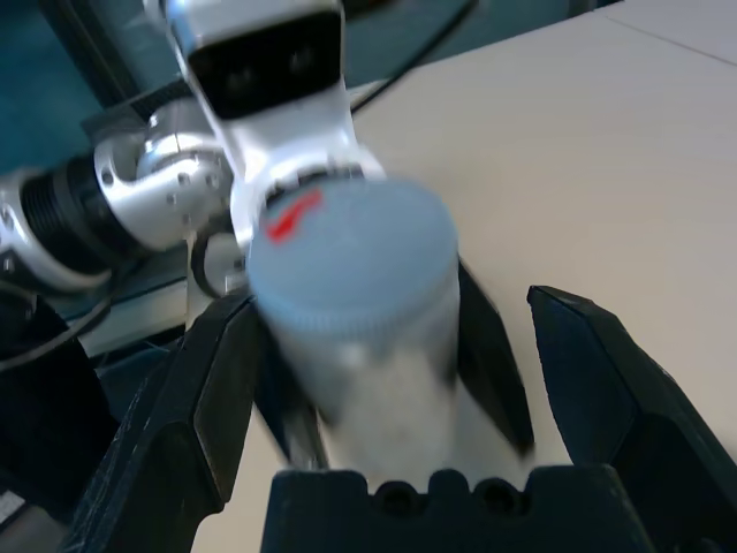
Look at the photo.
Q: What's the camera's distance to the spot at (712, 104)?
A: 44.6 cm
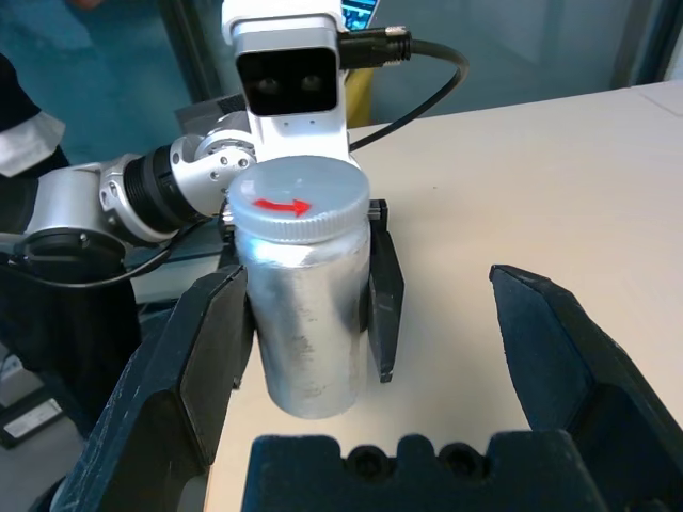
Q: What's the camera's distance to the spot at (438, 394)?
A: 29.9 cm
